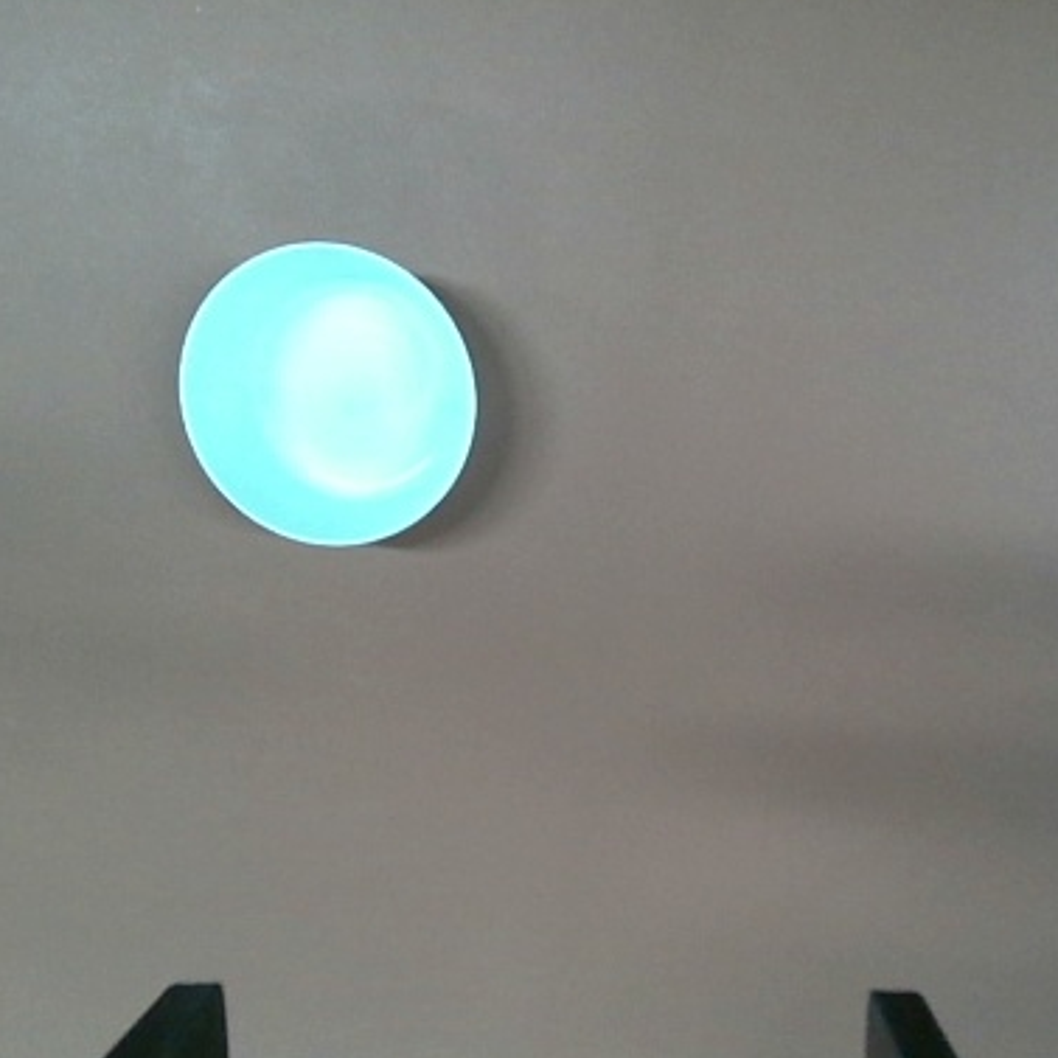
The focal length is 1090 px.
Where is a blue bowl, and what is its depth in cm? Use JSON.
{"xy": [329, 391], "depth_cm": 46.9}
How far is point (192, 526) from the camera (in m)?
0.492
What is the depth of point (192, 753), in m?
0.520
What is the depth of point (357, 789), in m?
0.523
